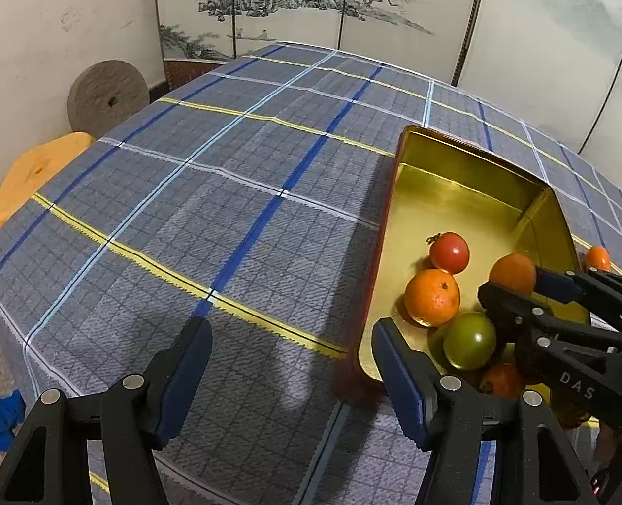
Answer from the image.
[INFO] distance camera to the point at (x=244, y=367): 16.5 centimeters
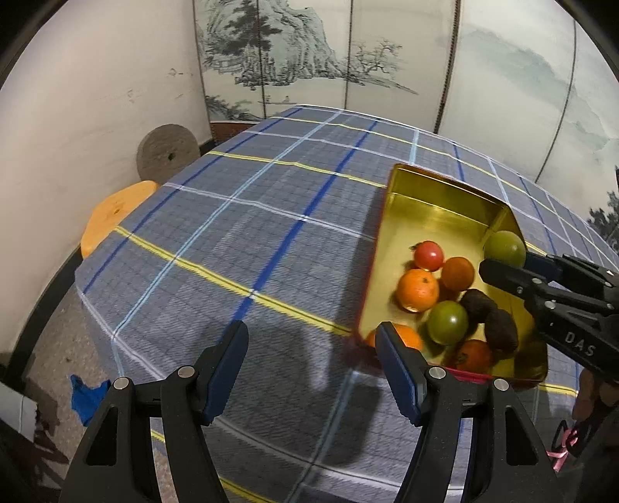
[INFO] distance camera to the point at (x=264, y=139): 41.5 centimeters
